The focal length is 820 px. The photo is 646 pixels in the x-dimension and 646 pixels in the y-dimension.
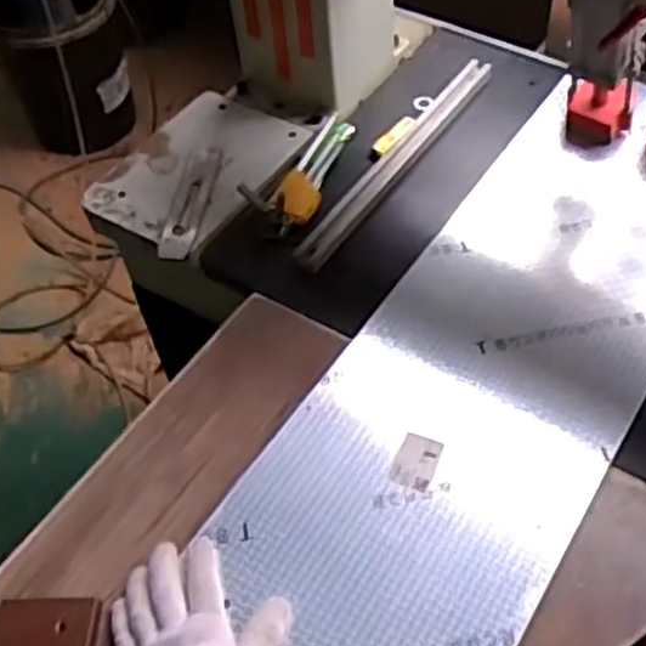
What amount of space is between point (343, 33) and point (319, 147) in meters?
0.133

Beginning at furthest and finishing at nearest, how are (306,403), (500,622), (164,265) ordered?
(164,265) > (306,403) > (500,622)

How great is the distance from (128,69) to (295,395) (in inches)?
63.96

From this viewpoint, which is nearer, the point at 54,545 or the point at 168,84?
the point at 54,545

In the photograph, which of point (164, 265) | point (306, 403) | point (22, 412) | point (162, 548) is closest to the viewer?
point (162, 548)

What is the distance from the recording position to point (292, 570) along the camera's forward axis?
68.2 cm

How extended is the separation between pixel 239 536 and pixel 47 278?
5.154 feet

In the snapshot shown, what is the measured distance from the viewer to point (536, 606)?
640mm

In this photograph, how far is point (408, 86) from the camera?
3.604 ft

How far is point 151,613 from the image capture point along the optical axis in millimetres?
656

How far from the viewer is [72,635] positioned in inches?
26.46

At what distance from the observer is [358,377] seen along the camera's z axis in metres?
0.799

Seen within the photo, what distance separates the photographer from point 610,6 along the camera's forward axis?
0.802 meters

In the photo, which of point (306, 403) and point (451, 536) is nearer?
point (451, 536)

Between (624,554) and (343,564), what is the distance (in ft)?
0.795

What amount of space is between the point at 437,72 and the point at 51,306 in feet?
4.055

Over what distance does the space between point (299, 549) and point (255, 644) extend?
0.097 metres

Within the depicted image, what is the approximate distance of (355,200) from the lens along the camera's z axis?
966 millimetres

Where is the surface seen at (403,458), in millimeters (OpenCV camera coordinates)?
(75, 125, 738)

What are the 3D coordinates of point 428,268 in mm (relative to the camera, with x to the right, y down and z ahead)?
(114, -57, 875)

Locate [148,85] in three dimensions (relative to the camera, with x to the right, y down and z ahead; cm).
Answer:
(-44.5, -61.1, 223.0)

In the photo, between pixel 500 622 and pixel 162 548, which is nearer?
pixel 500 622

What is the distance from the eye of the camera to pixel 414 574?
2.184 feet
